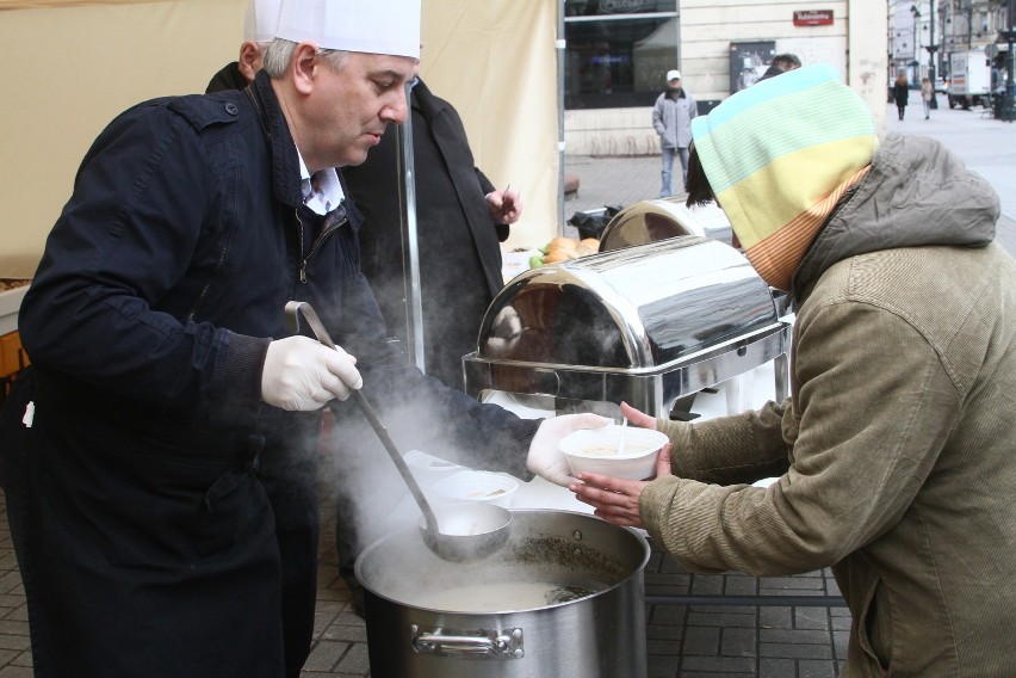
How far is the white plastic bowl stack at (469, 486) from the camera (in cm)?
270.5
